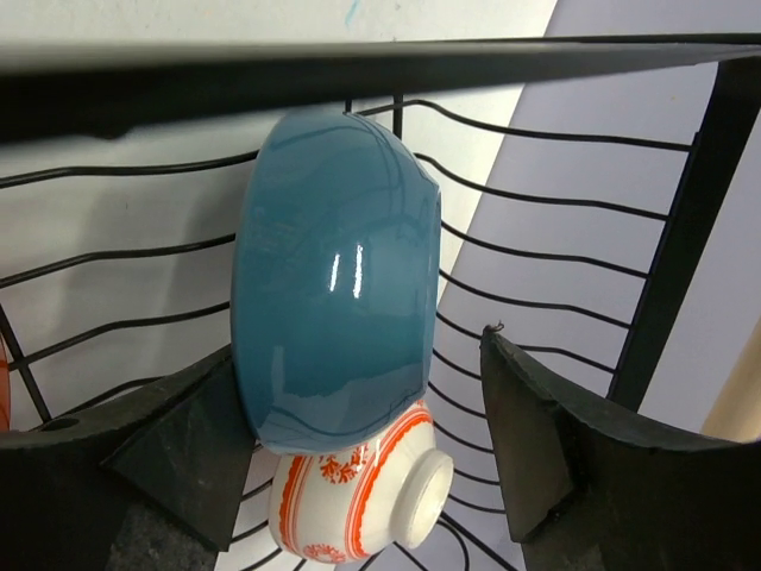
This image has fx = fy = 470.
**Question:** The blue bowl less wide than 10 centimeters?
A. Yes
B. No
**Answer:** A. Yes

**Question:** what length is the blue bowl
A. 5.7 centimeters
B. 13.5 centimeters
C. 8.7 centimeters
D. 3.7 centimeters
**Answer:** C. 8.7 centimeters

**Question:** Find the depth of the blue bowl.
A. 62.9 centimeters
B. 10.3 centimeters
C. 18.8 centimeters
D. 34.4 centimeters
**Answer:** B. 10.3 centimeters

